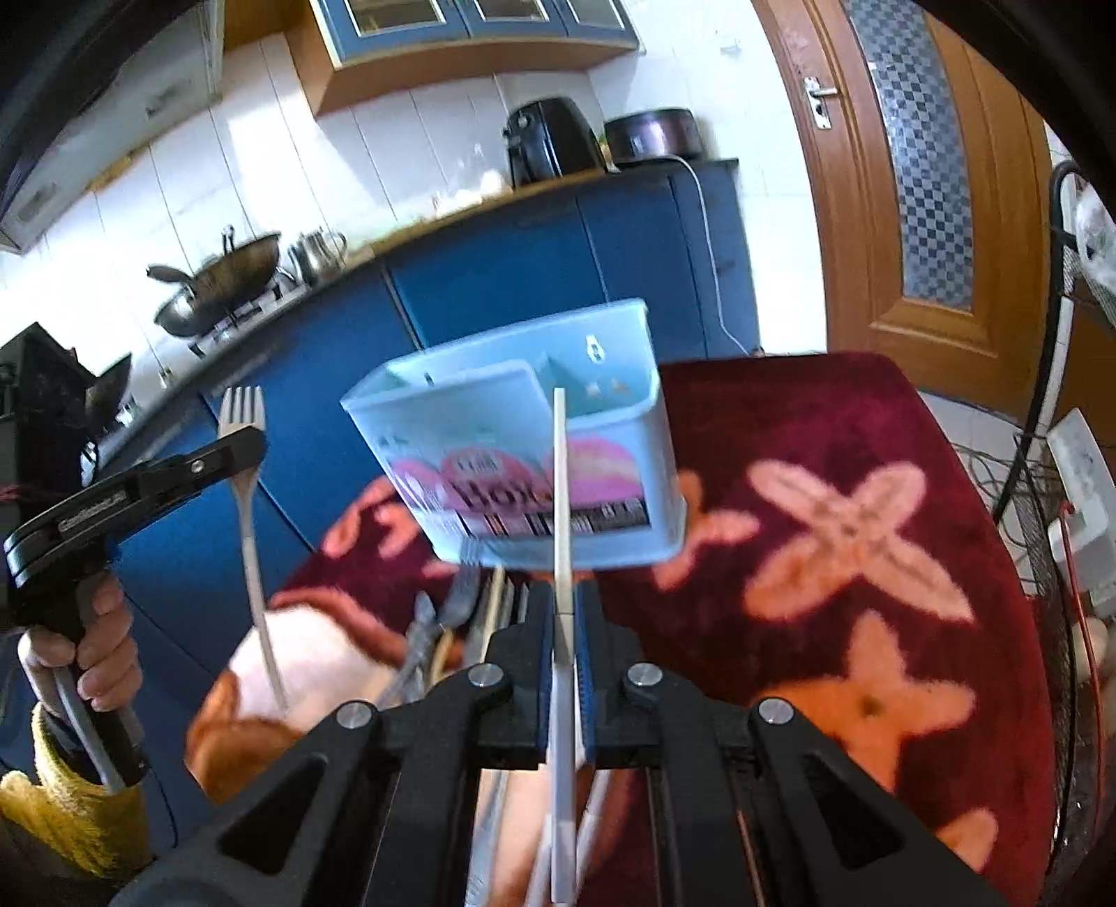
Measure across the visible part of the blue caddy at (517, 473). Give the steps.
Physical size ≈ 15.9 cm
Edge pixels: (488, 331), (537, 569)
Apparent size = √((537 − 488)² + (569 − 331)²) = 243 px
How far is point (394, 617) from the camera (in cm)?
27.5
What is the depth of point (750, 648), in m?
0.19
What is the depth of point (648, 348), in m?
0.22
